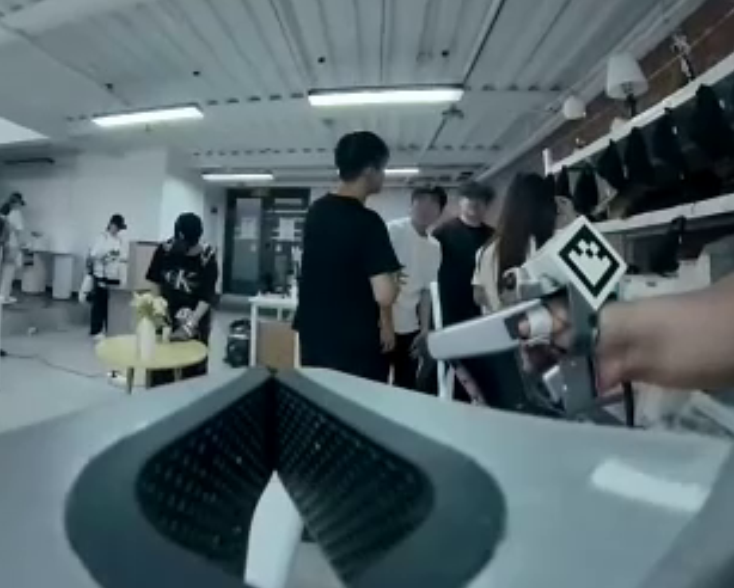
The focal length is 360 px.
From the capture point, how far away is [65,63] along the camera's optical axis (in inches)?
71.89

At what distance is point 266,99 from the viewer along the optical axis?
3.150 m

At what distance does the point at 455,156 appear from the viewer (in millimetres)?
4750

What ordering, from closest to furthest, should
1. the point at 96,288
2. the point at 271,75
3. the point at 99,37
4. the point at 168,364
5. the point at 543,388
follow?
the point at 543,388, the point at 168,364, the point at 99,37, the point at 271,75, the point at 96,288

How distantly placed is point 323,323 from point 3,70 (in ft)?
12.473

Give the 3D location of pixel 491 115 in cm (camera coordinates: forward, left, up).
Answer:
(381.5, -149.4, 190.9)

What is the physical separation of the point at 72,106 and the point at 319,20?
3160 mm

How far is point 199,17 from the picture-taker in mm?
1778

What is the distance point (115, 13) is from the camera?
1528 millimetres

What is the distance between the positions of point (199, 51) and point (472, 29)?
213.3 centimetres

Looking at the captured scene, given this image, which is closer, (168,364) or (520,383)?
(520,383)

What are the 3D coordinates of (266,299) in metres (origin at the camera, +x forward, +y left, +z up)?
(3.787, 1.043, -0.089)

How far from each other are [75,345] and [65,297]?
1.463 meters

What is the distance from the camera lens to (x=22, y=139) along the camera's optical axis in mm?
3091

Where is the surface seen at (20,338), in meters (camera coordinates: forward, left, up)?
(2.969, 3.730, -0.773)

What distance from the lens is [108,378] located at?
8.921ft

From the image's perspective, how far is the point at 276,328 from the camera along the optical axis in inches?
152.03

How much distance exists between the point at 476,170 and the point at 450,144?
52.8cm

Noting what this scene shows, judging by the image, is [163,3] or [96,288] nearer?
[163,3]

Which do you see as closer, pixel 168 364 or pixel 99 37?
pixel 168 364

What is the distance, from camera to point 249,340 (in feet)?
12.887

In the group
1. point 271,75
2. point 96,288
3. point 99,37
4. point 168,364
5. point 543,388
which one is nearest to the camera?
point 543,388

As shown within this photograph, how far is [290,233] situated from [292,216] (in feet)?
0.719
